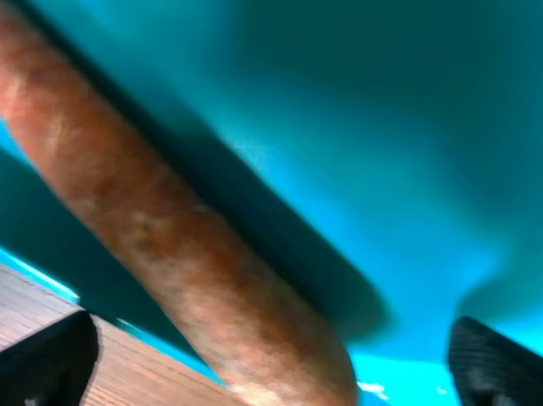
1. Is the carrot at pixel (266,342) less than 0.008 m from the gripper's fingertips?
No.
